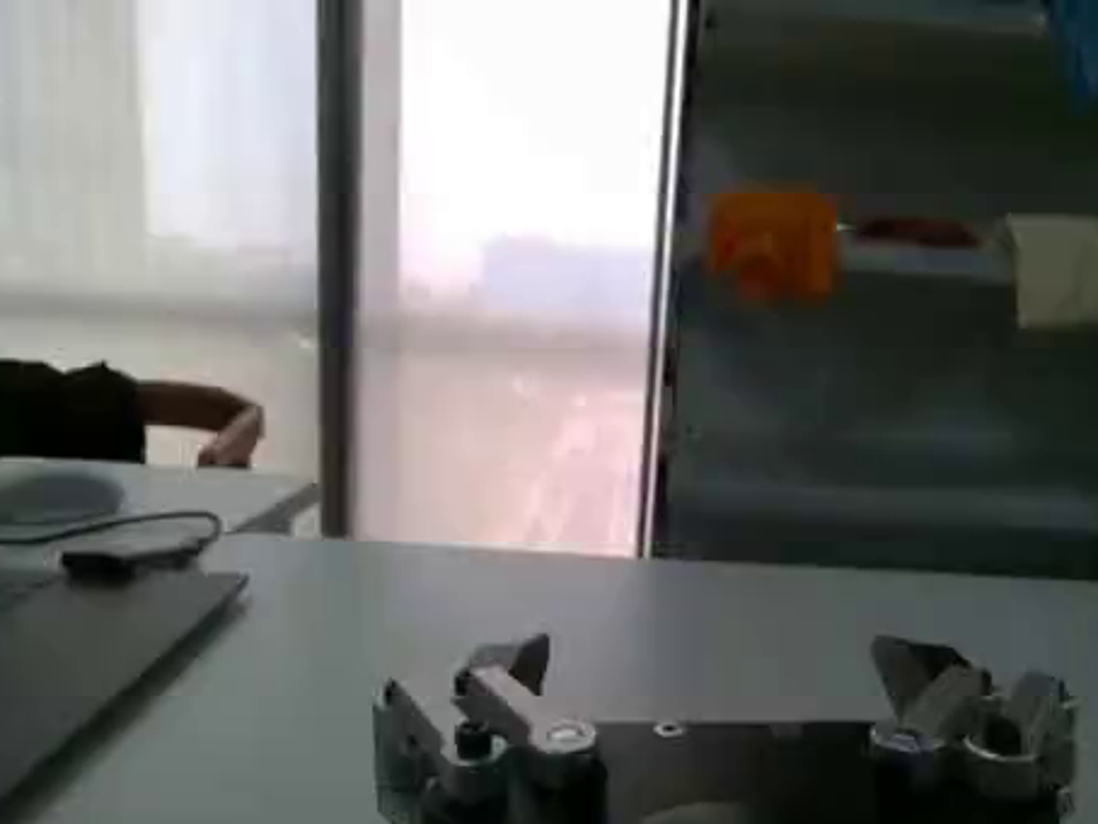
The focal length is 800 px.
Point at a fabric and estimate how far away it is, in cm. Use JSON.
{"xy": [1079, 254], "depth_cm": 113.9}
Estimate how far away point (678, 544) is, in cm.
155.4
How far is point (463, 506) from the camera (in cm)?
178.9
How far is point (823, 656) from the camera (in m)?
0.474
